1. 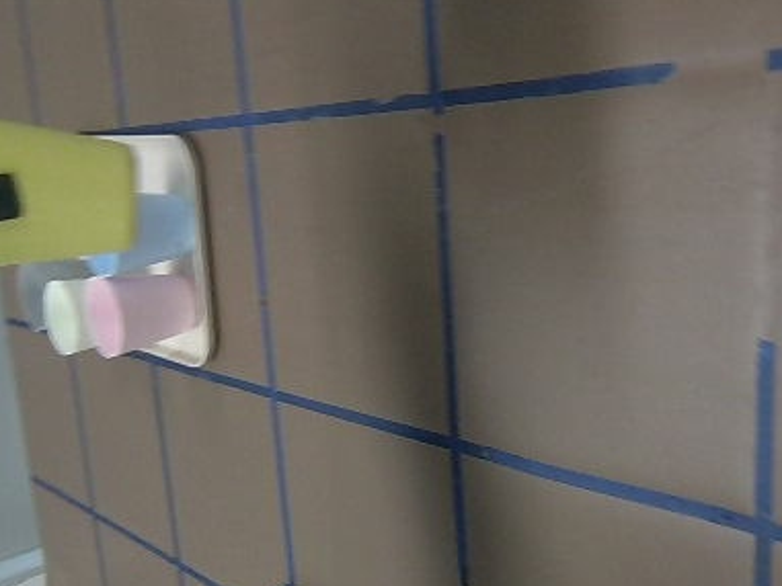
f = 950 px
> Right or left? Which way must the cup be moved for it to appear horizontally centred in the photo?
right
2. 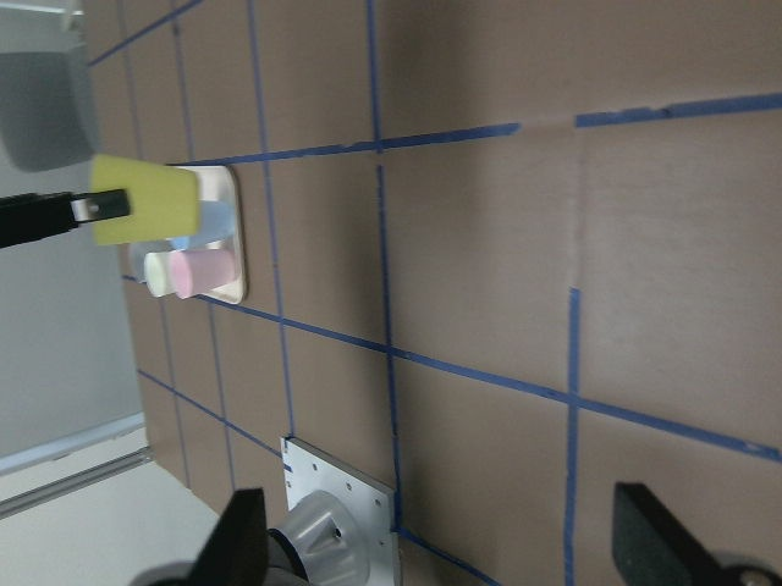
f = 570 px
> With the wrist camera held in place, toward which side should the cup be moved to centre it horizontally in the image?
right
